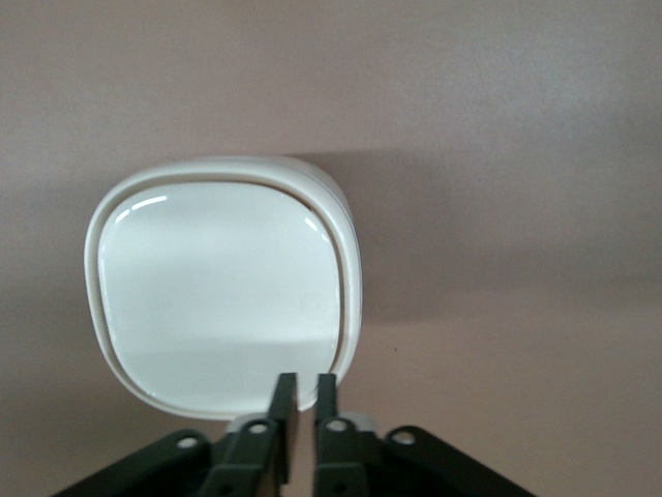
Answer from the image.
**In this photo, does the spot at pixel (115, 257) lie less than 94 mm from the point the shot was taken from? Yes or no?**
no

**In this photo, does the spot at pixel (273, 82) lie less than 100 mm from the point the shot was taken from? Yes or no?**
no

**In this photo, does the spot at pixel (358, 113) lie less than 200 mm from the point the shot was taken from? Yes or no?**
no

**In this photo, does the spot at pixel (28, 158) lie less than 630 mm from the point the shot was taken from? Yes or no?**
yes

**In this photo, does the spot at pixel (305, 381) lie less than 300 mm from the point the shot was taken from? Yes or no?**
yes

